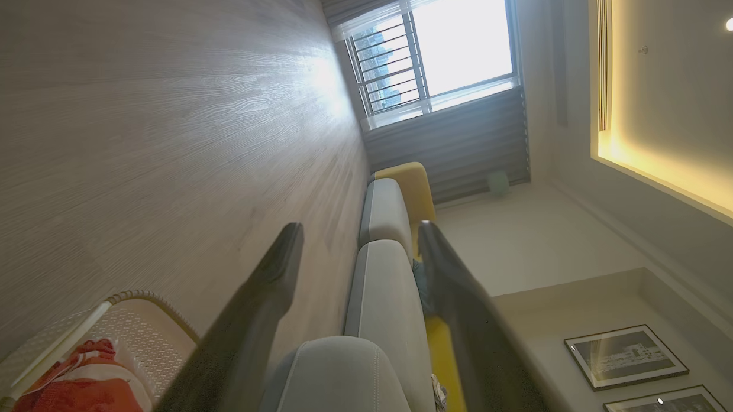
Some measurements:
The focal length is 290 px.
The camera's distance to the point at x=535, y=114 comes out to 3.28 m.
As the crow flies, the point at x=597, y=177 to the point at x=483, y=272 is 1.49 m.
From the viewpoint of this photo, the point at x=345, y=330 is 1.42 m away.
The distance between the lens and the point at x=403, y=188 is 3.03 m.
Ranking the point at x=449, y=73 and the point at x=597, y=177 by depth, the farther comes out as the point at x=449, y=73.
The estimated depth of the point at x=483, y=272 from the camera is 2.65 m.
The picture puts the point at x=419, y=71 at a depth of 3.37 m.
The actual distance between the point at x=419, y=71 and the point at x=449, y=73 is close to 0.35 m.
